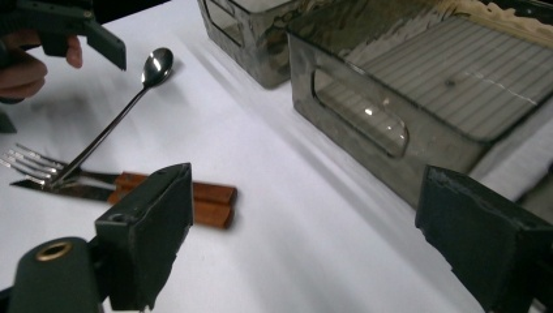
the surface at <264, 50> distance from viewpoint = 24.8 cm
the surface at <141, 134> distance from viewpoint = 26.5 cm
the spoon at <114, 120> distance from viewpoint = 28.0 cm
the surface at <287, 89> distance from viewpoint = 28.1 cm
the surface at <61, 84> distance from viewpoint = 33.4 cm
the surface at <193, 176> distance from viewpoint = 22.7 cm
